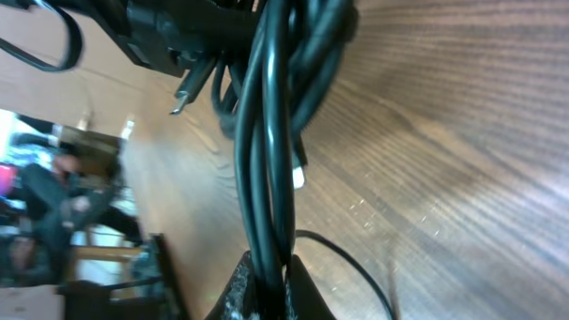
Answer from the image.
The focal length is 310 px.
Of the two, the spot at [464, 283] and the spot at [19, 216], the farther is the spot at [19, 216].
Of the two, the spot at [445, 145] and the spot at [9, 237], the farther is the spot at [9, 237].
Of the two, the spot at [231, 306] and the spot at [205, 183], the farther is the spot at [205, 183].
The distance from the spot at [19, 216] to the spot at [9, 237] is 21.5 cm.
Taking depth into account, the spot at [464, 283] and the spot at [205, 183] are 35.9 cm apart.
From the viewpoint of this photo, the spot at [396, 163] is 24.5 cm away.
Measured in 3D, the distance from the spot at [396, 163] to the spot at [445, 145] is 3.9 cm.
